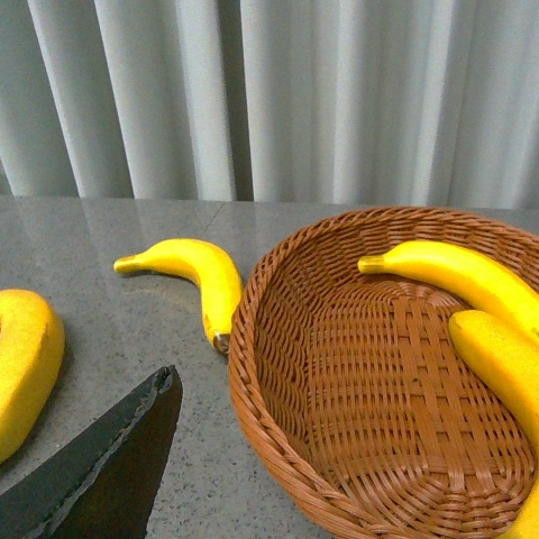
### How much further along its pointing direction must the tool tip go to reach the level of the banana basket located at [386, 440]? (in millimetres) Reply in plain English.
About 105 millimetres, forward only.

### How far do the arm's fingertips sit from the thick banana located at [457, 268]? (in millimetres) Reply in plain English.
The gap is 300 millimetres.

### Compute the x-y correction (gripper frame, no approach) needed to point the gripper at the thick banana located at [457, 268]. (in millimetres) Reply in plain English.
Go 114 millimetres right and 115 millimetres down.

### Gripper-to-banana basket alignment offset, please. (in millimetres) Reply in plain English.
That's 36 millimetres right and 149 millimetres down.

